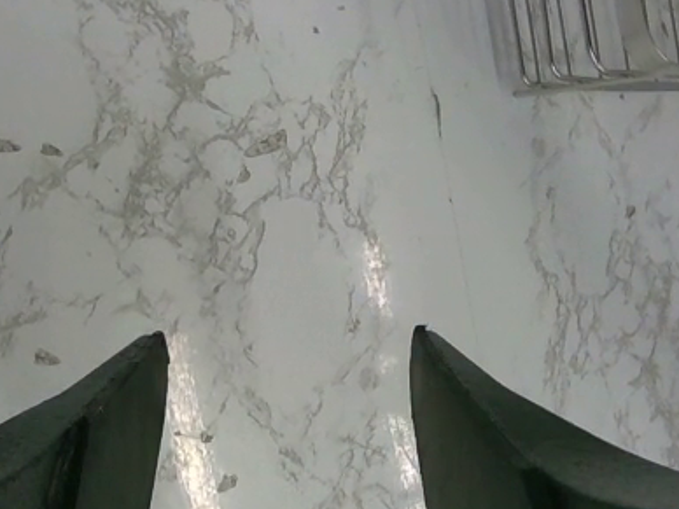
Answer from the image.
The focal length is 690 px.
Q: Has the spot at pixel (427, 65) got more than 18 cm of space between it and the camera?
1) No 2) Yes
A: 2) Yes
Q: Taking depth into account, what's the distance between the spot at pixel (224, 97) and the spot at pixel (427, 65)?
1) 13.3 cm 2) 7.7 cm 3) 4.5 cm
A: 1) 13.3 cm
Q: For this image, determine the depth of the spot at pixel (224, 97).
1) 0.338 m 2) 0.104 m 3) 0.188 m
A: 1) 0.338 m
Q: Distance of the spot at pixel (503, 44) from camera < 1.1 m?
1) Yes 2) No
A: 1) Yes
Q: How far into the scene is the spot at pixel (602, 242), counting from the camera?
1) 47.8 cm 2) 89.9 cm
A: 1) 47.8 cm
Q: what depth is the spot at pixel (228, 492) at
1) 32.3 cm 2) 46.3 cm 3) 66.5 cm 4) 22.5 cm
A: 1) 32.3 cm
